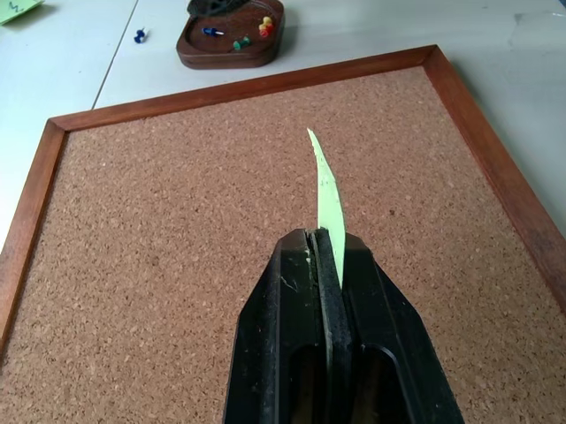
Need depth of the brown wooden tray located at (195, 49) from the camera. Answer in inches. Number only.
10.7

